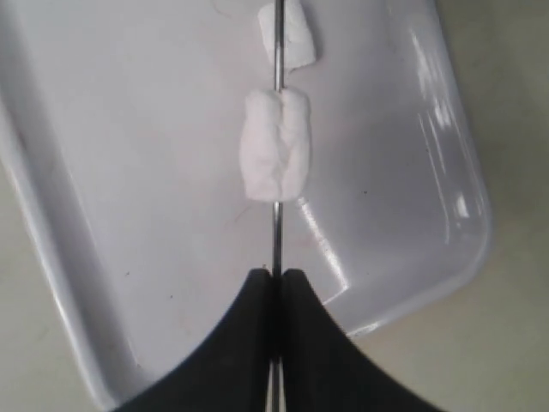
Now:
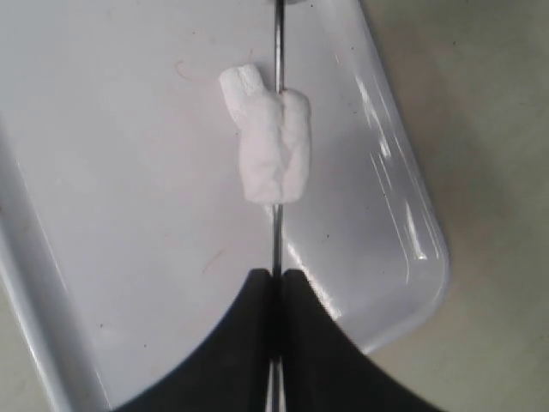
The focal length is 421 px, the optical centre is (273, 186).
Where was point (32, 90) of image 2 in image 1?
[55, 19]
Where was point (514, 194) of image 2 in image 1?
out of view
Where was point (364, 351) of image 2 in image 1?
[399, 313]
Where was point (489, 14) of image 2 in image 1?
out of view
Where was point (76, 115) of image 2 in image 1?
[102, 49]
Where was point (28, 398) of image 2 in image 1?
[53, 346]
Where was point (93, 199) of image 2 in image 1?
[121, 142]
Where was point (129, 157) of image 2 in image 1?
[158, 98]
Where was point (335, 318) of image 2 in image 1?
[370, 278]
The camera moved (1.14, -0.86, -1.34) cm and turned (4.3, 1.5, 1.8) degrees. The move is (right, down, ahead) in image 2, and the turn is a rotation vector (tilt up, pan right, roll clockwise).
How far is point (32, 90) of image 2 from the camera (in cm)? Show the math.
Match in image 1: (55, 19)
Lens distortion: small
Without the rotation = (55, 19) rotated by (-4.3, -1.5, -1.8) degrees = (42, 59)
Parallax in y = 59 - 90 = -31 px
Pixels from centre = 59 - 186 = -127 px
Depth = (focal length * move down - pixels from centre * move ahead) / parallax = (421 * (-0.86) - (-127) * (-1.34)) / (-31) = (-362.06 - 170.18) / (-31) = -532.24 / (-31) = 17.2 cm
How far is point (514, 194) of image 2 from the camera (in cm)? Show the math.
Match in image 1: out of view, so can't triangulate
Estimated depth ≈ 26.5 cm
